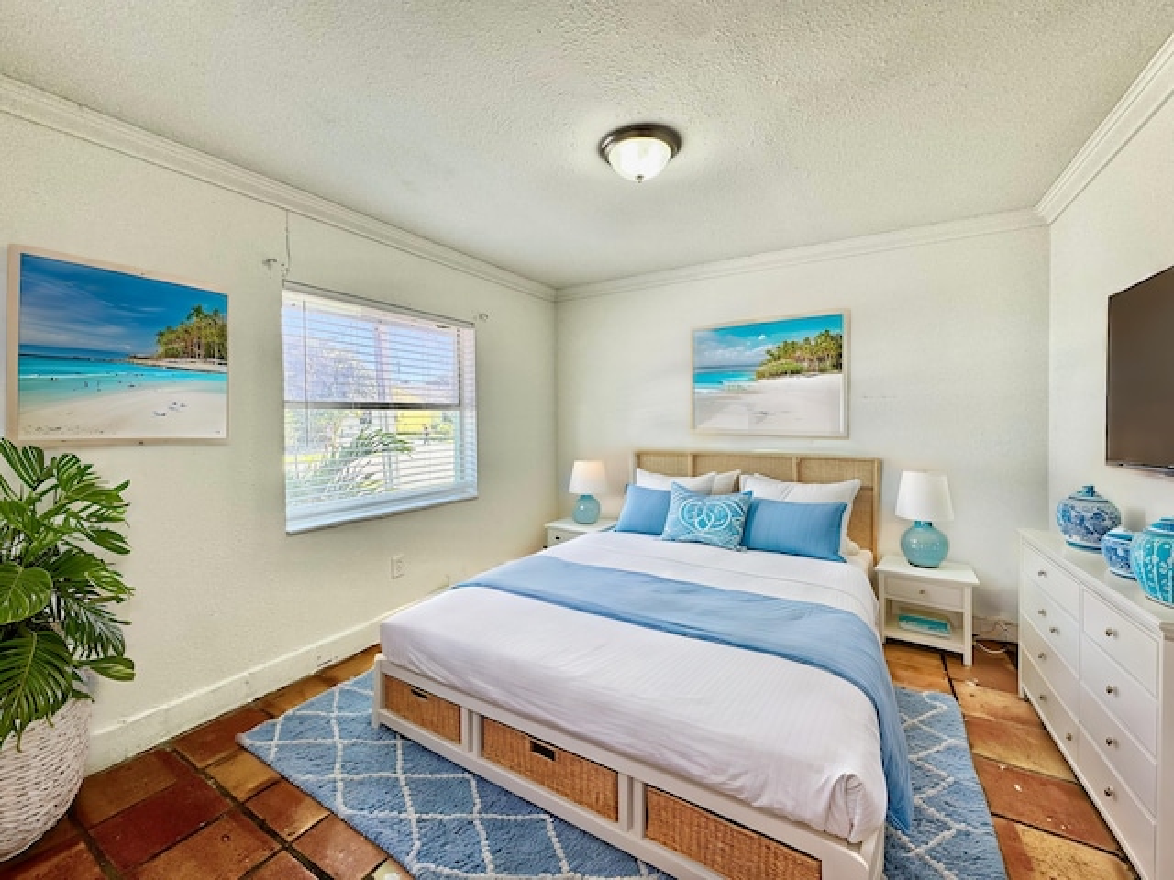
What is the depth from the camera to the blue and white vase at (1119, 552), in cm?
165.4
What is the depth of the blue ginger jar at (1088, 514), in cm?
197.0
